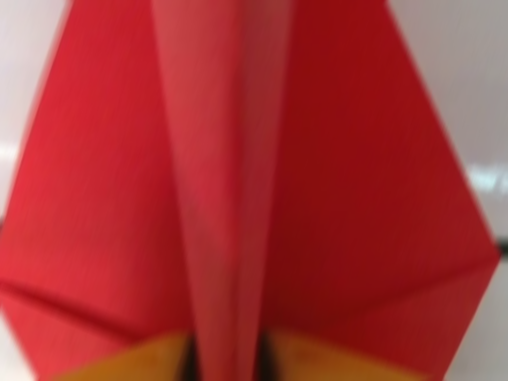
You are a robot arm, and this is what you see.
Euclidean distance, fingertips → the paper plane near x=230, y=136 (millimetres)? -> About 45 mm.
